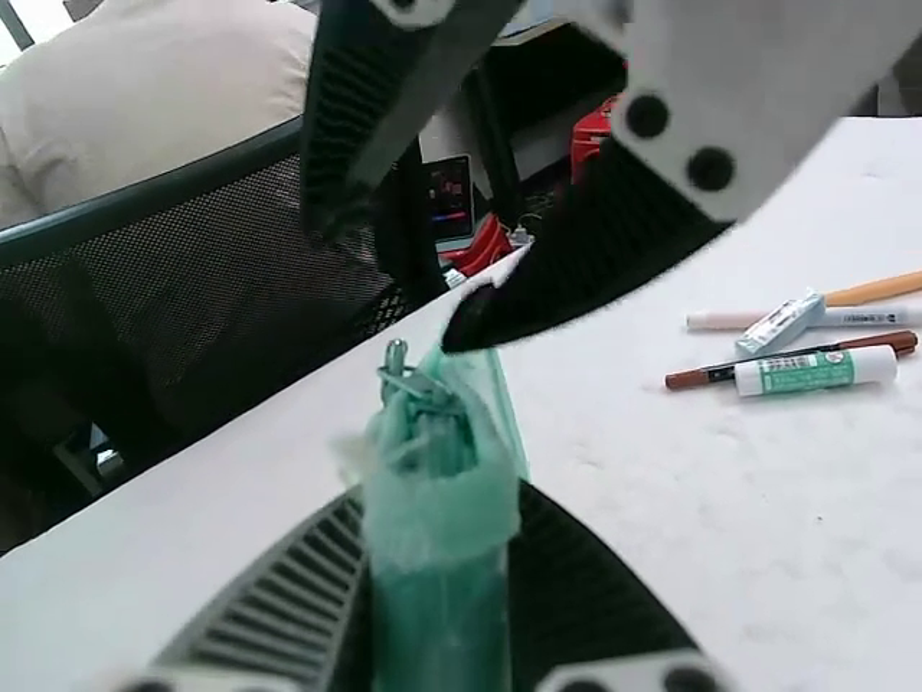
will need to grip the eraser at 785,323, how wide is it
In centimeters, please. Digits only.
2.1

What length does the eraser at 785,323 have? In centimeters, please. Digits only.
6.0

